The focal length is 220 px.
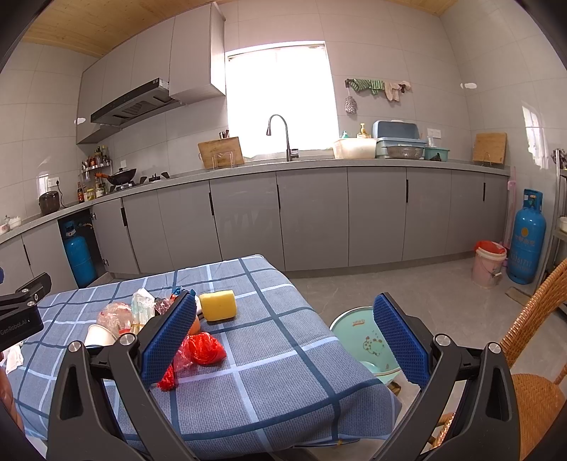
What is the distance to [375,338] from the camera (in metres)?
0.546

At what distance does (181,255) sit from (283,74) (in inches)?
67.75

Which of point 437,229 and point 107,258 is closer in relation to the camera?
point 437,229

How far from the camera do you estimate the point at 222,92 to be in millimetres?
1531

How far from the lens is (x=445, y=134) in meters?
1.548

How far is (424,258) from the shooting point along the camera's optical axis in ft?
4.504

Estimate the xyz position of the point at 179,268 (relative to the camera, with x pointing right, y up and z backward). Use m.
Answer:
(-0.784, -0.265, -1.502)

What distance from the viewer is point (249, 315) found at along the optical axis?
0.416 metres

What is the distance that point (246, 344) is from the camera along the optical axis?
1.099 feet

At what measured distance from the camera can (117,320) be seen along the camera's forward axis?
0.311m

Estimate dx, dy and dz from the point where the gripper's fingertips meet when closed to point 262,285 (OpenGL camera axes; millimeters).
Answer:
(-53, -91, -392)

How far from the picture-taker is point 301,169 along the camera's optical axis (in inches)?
48.98

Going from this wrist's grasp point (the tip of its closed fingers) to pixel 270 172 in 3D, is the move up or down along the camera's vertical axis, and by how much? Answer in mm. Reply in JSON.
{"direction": "up", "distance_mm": 394}

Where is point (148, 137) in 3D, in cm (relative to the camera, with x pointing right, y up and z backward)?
(-136.6, 96.5, -174.5)

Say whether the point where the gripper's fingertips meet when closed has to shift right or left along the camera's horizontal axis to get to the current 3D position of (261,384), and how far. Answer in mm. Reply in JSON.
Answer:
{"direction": "left", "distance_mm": 33}

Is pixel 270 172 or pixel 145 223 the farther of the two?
pixel 145 223

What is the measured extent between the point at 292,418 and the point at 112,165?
2.754 metres

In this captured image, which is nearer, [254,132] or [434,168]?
[434,168]

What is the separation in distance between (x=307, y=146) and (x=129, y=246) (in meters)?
1.717

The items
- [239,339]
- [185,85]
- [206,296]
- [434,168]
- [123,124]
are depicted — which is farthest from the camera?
[123,124]

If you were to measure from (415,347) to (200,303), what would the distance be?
0.397m

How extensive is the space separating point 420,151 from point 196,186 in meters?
1.513

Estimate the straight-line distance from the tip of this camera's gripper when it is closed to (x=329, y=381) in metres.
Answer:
0.211

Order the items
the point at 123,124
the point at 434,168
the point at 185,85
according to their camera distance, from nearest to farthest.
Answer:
1. the point at 434,168
2. the point at 185,85
3. the point at 123,124

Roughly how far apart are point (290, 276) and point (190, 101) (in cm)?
173.1

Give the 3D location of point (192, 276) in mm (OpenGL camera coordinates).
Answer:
(-261, -124, -581)

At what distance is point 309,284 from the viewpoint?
55.32 inches
